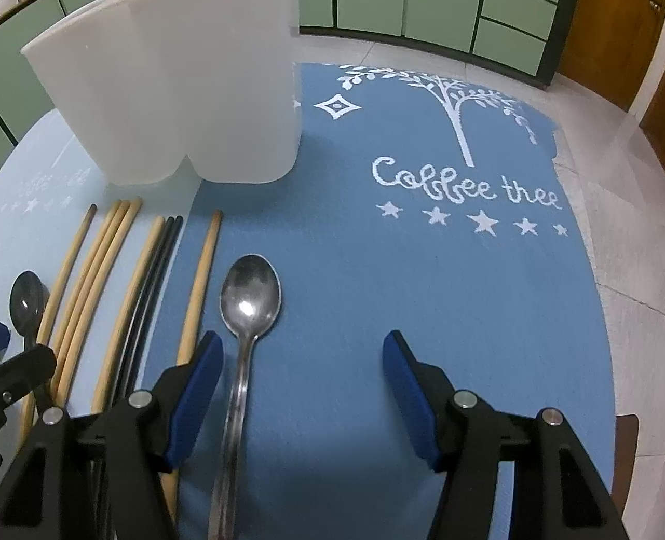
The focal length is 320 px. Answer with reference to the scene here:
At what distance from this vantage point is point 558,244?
0.525ft

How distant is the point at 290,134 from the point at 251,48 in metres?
0.057

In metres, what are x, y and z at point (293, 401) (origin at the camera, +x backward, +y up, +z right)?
(-0.122, -0.054, -0.015)

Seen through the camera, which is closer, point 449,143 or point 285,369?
point 285,369

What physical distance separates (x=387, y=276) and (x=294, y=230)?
53mm

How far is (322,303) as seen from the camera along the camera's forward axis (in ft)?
0.469

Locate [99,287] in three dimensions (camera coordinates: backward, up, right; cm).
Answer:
(-14.1, -1.1, -12.7)

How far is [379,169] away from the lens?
182mm

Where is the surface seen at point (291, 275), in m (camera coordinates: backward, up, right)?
(-0.150, -0.002, -0.019)

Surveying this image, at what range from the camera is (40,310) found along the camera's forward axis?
12.4 centimetres

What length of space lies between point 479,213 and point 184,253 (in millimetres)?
166

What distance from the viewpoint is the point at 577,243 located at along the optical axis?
0.528 feet

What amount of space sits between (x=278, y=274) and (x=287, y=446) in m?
0.079

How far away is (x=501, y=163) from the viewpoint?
0.623ft

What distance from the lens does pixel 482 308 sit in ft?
0.465

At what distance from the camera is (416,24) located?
3.972ft

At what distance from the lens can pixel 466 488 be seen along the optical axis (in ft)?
0.165

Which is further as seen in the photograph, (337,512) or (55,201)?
(55,201)

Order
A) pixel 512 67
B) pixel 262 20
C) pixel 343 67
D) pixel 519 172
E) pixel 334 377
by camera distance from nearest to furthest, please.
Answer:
pixel 262 20, pixel 334 377, pixel 519 172, pixel 343 67, pixel 512 67

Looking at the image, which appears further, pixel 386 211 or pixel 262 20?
pixel 386 211

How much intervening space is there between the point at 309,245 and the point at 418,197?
0.224 feet

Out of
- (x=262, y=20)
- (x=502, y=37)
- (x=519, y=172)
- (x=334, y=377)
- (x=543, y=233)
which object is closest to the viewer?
(x=262, y=20)

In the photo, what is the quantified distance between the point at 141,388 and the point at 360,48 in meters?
1.696
